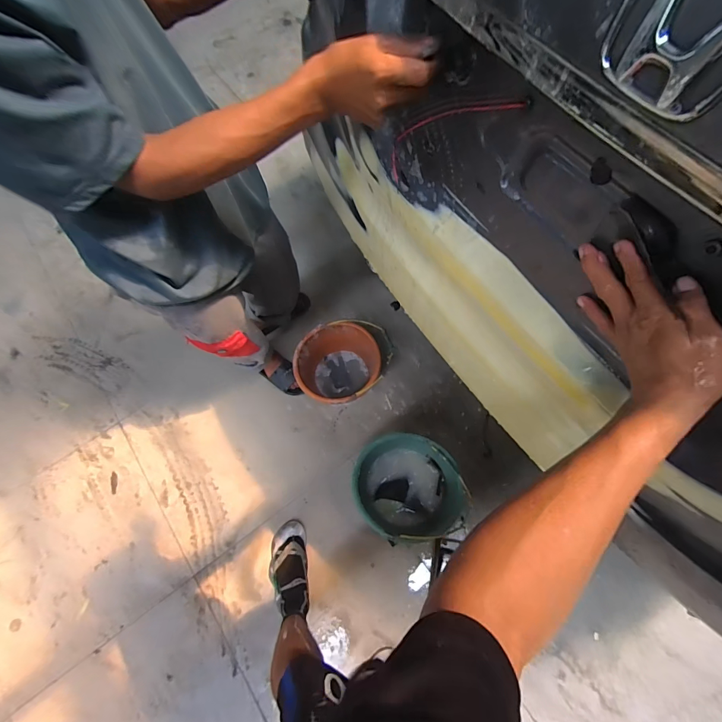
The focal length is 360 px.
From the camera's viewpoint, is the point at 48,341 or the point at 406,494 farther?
the point at 48,341

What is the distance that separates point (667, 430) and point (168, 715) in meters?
1.501

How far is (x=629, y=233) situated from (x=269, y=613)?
4.234 ft

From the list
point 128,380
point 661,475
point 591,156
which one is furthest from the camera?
point 128,380

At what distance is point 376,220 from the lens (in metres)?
0.628

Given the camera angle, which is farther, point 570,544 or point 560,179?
point 560,179

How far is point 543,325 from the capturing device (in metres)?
0.438

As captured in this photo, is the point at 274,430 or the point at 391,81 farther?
the point at 274,430

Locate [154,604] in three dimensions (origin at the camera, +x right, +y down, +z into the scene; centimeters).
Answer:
(-64.9, 76.7, 114.5)

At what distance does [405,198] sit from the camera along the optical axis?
51.8 cm

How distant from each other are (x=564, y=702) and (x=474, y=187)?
52.72 inches

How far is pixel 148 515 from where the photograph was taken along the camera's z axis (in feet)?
4.043

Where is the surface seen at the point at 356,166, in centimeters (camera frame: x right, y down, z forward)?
(-0.7, -32.7, 61.3)

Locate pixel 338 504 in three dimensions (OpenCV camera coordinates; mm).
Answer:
(-77, 485, 1226)

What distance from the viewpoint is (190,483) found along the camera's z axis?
4.092 feet

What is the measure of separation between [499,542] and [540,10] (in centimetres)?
39.2

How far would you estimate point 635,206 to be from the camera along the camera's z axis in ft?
1.050

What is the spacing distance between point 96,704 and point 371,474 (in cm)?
102.7

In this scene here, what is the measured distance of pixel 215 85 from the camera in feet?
6.293

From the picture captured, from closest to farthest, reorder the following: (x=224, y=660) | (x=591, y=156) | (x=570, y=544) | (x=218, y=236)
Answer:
1. (x=570, y=544)
2. (x=591, y=156)
3. (x=218, y=236)
4. (x=224, y=660)

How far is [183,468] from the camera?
1.262 m

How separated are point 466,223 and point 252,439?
3.471ft

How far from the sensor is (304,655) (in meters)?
0.779
